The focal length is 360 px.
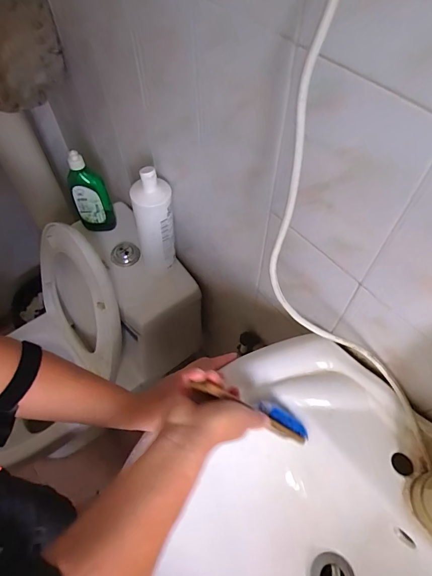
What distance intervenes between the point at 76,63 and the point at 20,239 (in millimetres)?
620

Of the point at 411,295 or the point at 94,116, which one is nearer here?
the point at 411,295

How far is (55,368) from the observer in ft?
1.305

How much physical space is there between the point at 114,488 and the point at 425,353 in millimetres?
346

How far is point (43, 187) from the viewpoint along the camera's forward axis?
3.623 ft

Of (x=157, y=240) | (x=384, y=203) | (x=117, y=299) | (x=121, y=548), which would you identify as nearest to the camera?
(x=121, y=548)

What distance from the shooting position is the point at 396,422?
1.482ft

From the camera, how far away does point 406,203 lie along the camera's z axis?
0.318 m

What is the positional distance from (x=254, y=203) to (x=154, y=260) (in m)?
0.341

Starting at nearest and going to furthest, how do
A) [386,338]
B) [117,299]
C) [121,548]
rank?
[121,548], [386,338], [117,299]

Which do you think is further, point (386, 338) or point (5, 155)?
point (5, 155)

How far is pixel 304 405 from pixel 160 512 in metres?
0.243

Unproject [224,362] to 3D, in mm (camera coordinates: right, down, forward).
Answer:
(12, 105, 513)

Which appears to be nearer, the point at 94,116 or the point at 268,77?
the point at 268,77

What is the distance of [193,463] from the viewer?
1.081 ft

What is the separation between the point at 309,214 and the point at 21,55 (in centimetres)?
56.8

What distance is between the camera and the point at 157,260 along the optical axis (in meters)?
0.772

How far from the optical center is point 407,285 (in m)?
0.364

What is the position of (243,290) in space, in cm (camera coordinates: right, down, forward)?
(5.3, 0.5, 68.8)

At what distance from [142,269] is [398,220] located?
0.589m

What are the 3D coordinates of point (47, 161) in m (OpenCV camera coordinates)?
(-0.500, -0.374, 1.077)

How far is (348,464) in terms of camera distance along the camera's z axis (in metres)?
0.476

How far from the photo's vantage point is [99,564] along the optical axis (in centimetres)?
26.8
